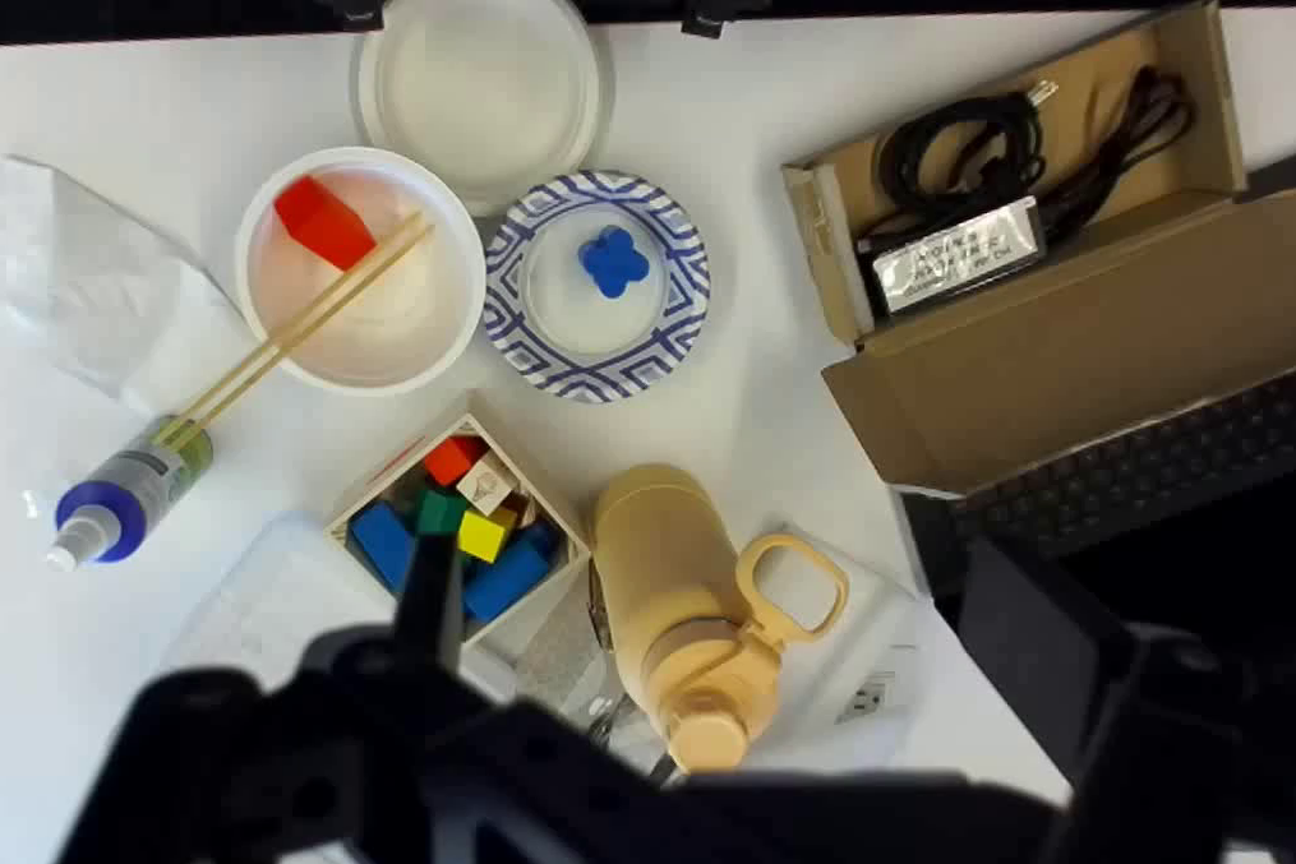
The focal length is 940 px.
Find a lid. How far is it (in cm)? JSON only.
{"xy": [479, 74], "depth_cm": 58.5}
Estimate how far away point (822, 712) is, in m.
0.727
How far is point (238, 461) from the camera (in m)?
0.671
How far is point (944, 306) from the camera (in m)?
0.614
